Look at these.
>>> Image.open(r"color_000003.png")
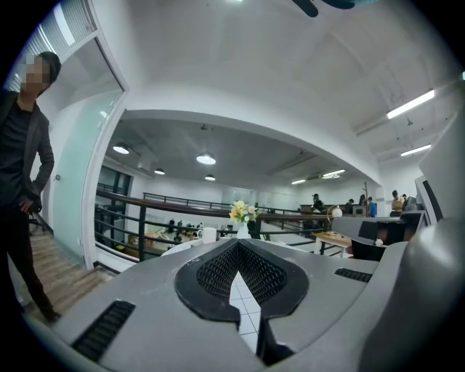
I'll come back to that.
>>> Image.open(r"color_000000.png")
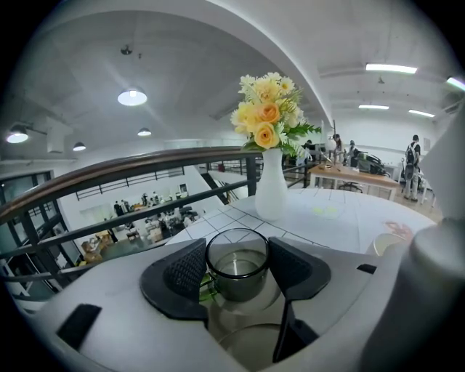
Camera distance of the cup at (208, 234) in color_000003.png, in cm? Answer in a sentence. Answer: The photo places the cup at (208, 234) in color_000003.png at a depth of 61 cm.
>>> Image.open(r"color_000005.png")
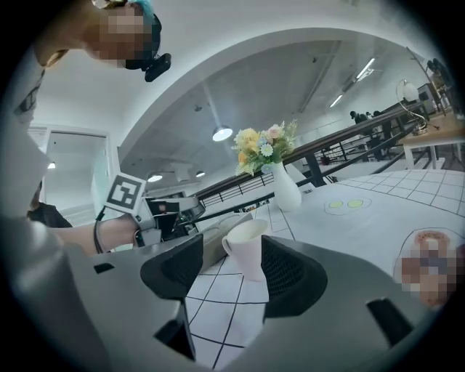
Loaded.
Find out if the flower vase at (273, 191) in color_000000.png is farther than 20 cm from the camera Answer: yep
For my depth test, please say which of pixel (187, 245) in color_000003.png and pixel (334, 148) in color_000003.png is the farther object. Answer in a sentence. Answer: Seen from the camera, of pixel (187, 245) in color_000003.png and pixel (334, 148) in color_000003.png the further one is pixel (334, 148) in color_000003.png.
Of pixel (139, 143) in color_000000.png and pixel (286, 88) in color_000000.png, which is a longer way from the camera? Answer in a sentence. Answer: Between pixel (139, 143) in color_000000.png and pixel (286, 88) in color_000000.png, the greater distance from the camera belongs to pixel (139, 143) in color_000000.png.
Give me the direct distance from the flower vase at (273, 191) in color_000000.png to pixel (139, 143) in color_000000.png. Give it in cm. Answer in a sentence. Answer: The Euclidean distance from the flower vase at (273, 191) in color_000000.png to pixel (139, 143) in color_000000.png measures 536 cm.
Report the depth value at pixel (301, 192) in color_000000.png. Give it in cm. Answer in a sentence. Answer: In camera coordinates, pixel (301, 192) in color_000000.png has a depth of 50 cm.
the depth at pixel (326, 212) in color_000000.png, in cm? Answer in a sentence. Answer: The distance from the camera to pixel (326, 212) in color_000000.png is 31 cm.
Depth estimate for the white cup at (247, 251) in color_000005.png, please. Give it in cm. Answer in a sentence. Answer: The depth of the white cup at (247, 251) in color_000005.png is 15 cm.
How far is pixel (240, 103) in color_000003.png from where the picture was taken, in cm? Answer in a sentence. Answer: The camera is separated from pixel (240, 103) in color_000003.png by 138 cm.
